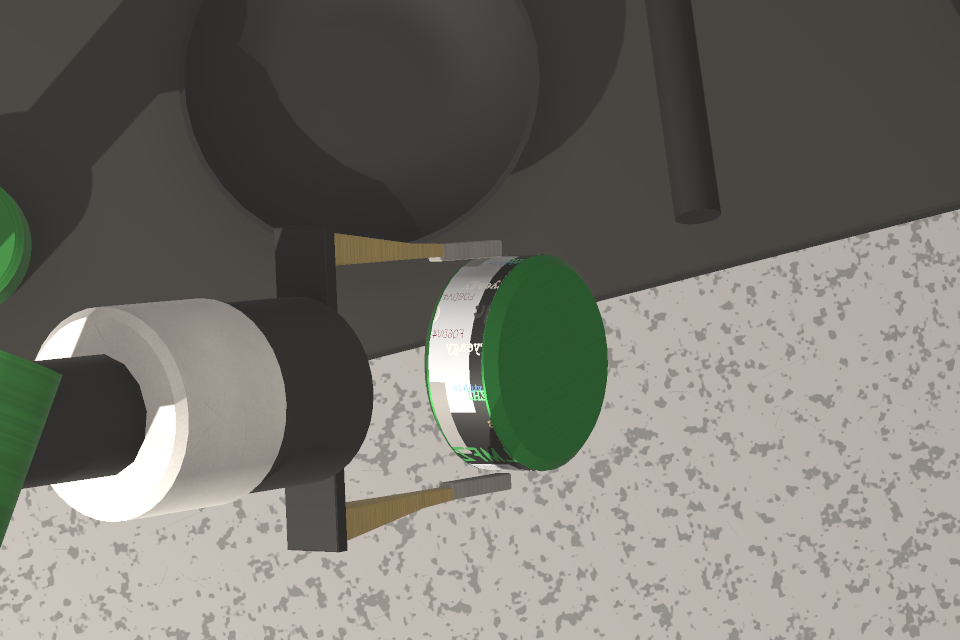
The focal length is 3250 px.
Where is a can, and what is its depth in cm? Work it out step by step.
Position in the image: (516, 362)
Opposite edges: (516, 255), (516, 470)
Size in pixels = 470 - 255 = 215 px
Real size: about 8.4 cm
Depth = focal length * real size / size in pixels = 3250 * 8.4 / 215 = 127.0 cm
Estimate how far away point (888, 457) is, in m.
2.36
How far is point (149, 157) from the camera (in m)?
1.64
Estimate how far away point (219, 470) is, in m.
1.09
